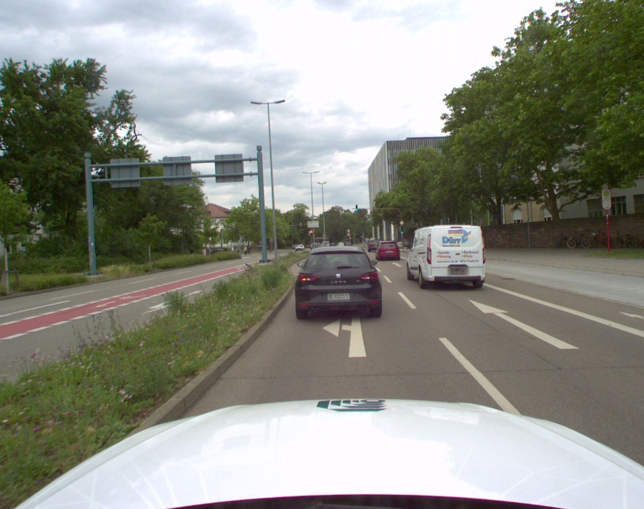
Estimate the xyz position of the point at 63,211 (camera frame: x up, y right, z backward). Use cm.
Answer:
(412, -2446, -4133)

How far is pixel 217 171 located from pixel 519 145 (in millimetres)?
18970

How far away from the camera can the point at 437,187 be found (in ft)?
131

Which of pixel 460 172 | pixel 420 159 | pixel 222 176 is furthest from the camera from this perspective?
pixel 420 159

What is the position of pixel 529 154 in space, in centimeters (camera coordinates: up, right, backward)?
(609, 1287, -2489)

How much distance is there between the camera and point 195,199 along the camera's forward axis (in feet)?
183

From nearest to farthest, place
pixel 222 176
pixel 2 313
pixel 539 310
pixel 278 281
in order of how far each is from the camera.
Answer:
pixel 539 310
pixel 278 281
pixel 2 313
pixel 222 176

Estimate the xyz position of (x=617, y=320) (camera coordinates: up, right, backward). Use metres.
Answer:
(-1.17, 5.33, -7.23)

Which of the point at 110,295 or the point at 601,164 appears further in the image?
the point at 601,164

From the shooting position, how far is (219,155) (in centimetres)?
2694

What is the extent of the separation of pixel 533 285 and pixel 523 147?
1461 cm

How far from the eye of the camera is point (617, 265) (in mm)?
15513

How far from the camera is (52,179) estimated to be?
32.1 meters

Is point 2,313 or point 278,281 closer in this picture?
point 278,281

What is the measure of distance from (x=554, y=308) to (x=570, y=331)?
2459 millimetres

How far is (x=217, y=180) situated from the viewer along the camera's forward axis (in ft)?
88.4

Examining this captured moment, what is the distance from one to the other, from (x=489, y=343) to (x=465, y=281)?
5979 mm

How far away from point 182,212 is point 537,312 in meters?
57.1

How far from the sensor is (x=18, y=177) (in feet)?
117

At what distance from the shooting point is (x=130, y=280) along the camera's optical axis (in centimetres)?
2608

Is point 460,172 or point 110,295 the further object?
point 460,172

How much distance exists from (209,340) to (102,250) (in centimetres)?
3695

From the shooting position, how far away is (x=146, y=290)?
1848 centimetres
